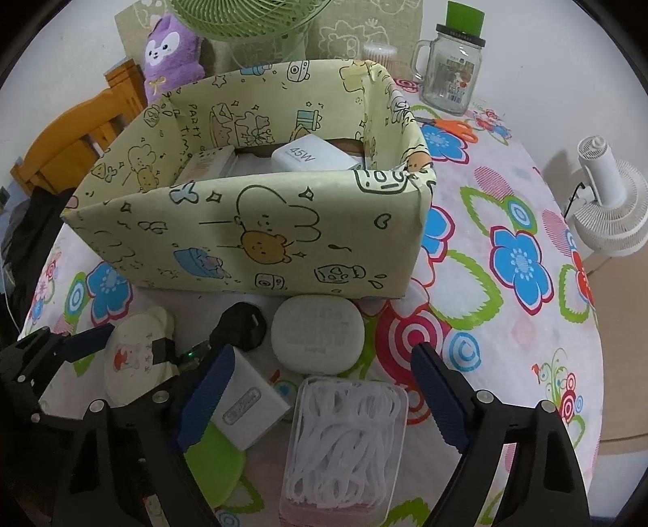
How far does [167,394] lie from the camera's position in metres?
0.066

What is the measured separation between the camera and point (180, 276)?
0.133 meters

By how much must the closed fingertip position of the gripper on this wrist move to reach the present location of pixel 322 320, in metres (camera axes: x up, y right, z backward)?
(0.013, -0.001, -0.007)

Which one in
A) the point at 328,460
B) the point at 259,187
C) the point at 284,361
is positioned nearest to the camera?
the point at 259,187

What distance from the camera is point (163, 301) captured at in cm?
16.2

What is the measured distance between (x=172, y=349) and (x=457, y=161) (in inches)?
12.28

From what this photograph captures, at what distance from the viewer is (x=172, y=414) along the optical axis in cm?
5.9

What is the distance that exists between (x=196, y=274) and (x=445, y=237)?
177 mm

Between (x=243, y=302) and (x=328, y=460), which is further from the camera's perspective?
(x=243, y=302)

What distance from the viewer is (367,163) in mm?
166

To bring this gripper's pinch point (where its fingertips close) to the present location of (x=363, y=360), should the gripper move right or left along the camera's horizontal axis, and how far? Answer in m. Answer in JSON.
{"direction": "right", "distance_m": 0.023}

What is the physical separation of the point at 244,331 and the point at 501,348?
17.5 centimetres

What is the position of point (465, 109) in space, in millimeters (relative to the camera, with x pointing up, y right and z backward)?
(254, 217, -266)

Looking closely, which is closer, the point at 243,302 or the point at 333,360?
the point at 333,360

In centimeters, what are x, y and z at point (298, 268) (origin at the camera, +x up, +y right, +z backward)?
(0.4, -1.1, -11.3)

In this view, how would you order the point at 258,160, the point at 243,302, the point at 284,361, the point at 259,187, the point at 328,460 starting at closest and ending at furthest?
the point at 259,187, the point at 328,460, the point at 284,361, the point at 243,302, the point at 258,160

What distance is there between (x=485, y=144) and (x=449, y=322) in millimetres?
264

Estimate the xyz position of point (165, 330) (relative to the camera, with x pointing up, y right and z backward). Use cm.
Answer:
(-3.6, -10.5, -14.0)

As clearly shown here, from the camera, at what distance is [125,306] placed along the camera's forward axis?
0.160 meters

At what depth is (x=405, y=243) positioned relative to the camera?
9.2 cm

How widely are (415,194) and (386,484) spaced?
0.140 metres

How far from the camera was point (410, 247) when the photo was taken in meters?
0.094

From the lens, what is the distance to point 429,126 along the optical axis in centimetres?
25.4

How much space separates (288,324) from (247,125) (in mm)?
172

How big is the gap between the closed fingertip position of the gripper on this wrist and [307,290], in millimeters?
31

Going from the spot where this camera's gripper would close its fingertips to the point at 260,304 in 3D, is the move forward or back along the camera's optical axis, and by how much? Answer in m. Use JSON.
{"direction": "forward", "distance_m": 0.029}

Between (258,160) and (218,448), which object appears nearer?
(218,448)
